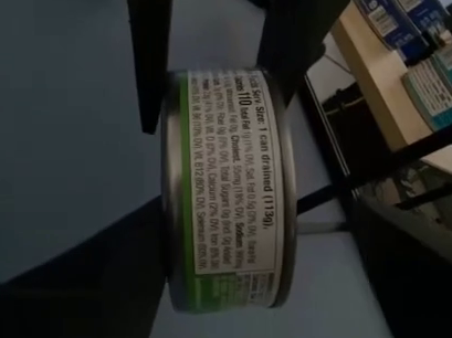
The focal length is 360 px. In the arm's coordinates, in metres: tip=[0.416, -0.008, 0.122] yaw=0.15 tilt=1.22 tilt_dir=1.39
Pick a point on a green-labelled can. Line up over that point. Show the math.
Green-labelled can: pixel (230, 200)
Going straight down, the gripper lands at: (79, 315)
Error right in the picture ≈ -0.019 m, ignoring height (the point only appears right of the landing spot because of the viewpoint)
Error up in the picture ≈ -0.008 m, ignoring height (the point only appears above the landing spot because of the viewpoint)
Picture right, in the arm's axes = (cos(yaw), sin(yaw)) = (cos(0.15), sin(0.15)) = (0.989, 0.149)
Picture up, in the arm's axes = (-sin(yaw), cos(yaw)) = (-0.149, 0.989)
Move = error right × picture right + error up × picture up = -0.019 × (0.989, 0.149) + (-0.008) × (-0.149, 0.989) = (-0.018, -0.011) m
Goal = tip + move = (0.416, -0.008) + (-0.018, -0.011) = (0.398, -0.019) m
Length of the move = √((-0.018)² + (-0.011)²) = 0.021 m
Already lined up (within 0.02 m)? 0.021 ≥ 0.02, so no
